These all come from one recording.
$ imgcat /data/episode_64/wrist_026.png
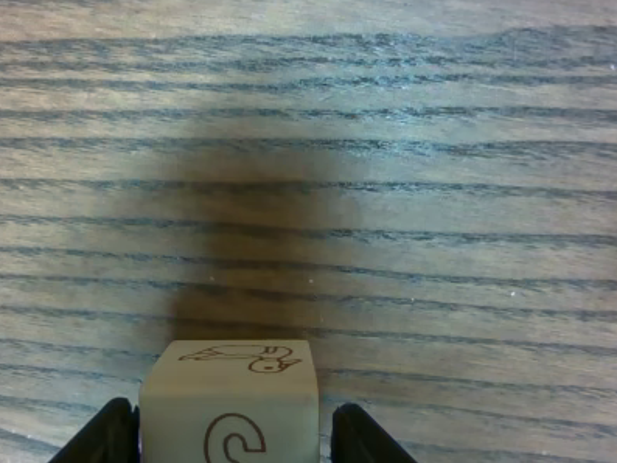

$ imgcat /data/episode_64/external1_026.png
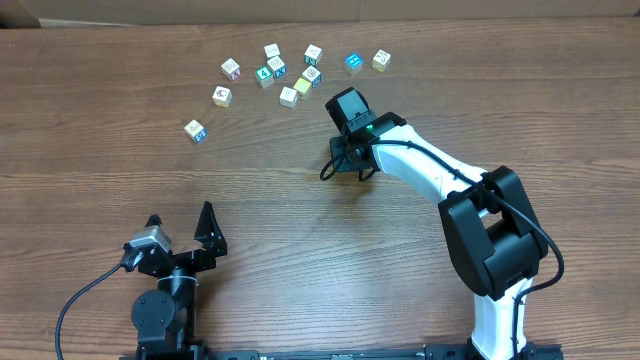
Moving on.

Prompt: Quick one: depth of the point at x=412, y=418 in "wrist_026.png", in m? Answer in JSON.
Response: {"value_m": 0.116}

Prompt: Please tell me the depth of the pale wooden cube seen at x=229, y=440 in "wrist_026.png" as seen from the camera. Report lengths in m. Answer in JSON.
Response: {"value_m": 0.078}

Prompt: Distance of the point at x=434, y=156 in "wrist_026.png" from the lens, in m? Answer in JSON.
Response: {"value_m": 0.112}

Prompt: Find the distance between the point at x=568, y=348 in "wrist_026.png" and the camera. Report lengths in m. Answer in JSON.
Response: {"value_m": 0.117}

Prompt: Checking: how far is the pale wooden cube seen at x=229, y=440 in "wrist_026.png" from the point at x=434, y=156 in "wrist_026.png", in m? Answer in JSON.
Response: {"value_m": 0.071}

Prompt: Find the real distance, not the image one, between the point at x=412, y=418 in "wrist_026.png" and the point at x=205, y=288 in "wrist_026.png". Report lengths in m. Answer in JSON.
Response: {"value_m": 0.055}

